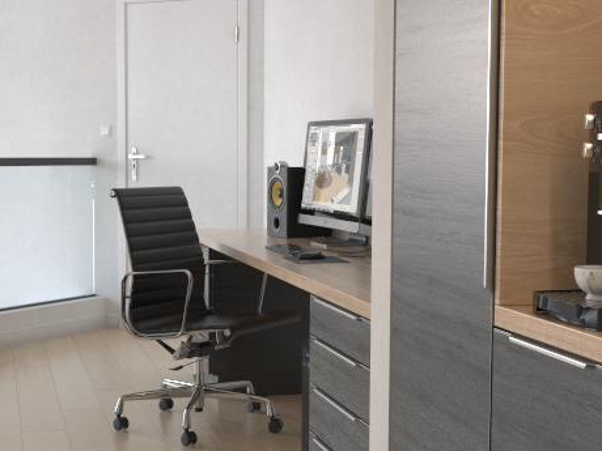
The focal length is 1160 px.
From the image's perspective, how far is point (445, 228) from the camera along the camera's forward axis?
8.30 ft

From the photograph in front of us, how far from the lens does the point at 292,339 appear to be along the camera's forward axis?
17.9 feet

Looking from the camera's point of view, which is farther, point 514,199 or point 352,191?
point 352,191

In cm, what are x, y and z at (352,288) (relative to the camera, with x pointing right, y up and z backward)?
(15, -18, -340)

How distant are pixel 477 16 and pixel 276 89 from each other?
13.8ft

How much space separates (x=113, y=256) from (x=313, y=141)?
266 centimetres

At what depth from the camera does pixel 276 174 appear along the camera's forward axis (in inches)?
212

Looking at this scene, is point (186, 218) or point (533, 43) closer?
point (533, 43)

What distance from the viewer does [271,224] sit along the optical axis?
214 inches

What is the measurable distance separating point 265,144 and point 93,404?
2.17 metres

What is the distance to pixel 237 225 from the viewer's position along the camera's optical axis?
275 inches

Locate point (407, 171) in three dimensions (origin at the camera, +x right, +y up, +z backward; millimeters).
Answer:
(254, 127, -2760)

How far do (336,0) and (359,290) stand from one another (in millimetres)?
2383

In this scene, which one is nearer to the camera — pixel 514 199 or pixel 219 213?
pixel 514 199

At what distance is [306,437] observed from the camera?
150 inches

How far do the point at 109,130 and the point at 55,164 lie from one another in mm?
450

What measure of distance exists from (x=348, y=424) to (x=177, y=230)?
1937 mm

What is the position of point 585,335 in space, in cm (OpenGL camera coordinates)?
(48, -18, -194)

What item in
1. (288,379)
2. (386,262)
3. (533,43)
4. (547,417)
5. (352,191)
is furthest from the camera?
(288,379)

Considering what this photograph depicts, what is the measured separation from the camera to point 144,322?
4.72 m

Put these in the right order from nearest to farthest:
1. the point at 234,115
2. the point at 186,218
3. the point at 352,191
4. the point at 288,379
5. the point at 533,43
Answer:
1. the point at 533,43
2. the point at 352,191
3. the point at 186,218
4. the point at 288,379
5. the point at 234,115

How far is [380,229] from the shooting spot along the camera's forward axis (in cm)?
295

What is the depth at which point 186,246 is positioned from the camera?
5014 mm
